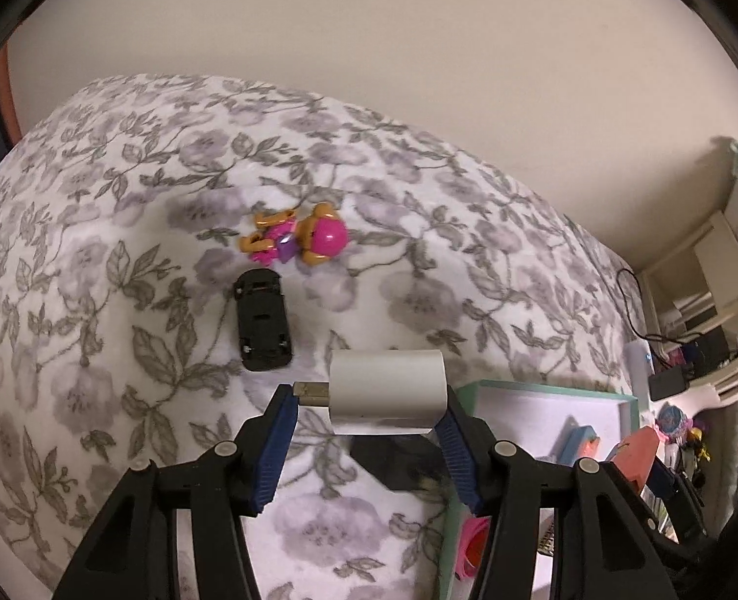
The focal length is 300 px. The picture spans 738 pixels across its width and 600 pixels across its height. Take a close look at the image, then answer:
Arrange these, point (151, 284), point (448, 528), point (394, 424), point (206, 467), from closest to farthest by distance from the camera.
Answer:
point (206, 467) < point (394, 424) < point (448, 528) < point (151, 284)

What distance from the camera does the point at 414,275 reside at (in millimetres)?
270

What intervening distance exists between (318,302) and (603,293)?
43.4cm

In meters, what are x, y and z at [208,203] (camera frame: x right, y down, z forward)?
(-0.146, -0.090, 0.237)

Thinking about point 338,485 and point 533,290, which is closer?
point 338,485

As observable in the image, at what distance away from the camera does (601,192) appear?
40.0cm

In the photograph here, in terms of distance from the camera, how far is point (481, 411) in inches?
8.93

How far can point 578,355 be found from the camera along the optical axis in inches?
11.61

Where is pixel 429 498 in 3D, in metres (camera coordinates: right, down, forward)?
(0.046, 0.148, 0.186)

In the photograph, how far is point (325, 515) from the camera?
16.3 cm

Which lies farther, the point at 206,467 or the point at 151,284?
the point at 151,284

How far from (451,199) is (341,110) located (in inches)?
8.14

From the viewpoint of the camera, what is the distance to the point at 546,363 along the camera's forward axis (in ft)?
0.90

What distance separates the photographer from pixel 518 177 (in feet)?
1.38

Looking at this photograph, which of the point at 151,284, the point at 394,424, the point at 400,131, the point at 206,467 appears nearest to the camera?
the point at 206,467

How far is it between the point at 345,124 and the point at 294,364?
32.0 cm

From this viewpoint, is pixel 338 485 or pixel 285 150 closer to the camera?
pixel 338 485

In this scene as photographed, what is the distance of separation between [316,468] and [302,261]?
161mm

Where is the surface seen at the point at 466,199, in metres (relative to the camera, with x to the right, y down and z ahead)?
(0.122, -0.126, 0.348)

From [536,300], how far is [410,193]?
188 millimetres

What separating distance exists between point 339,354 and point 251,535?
0.15m

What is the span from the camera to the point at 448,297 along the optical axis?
0.27m

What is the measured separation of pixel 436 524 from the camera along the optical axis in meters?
0.18
